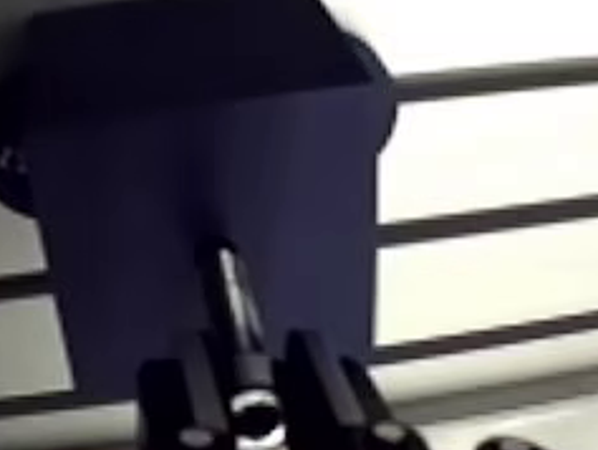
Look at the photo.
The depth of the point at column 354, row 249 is 8.7 inches.
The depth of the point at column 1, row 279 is 11.7 inches.
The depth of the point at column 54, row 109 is 7.7 inches.
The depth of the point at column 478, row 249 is 12.6 inches.
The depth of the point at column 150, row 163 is 7.8 inches.
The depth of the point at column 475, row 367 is 13.8 inches.
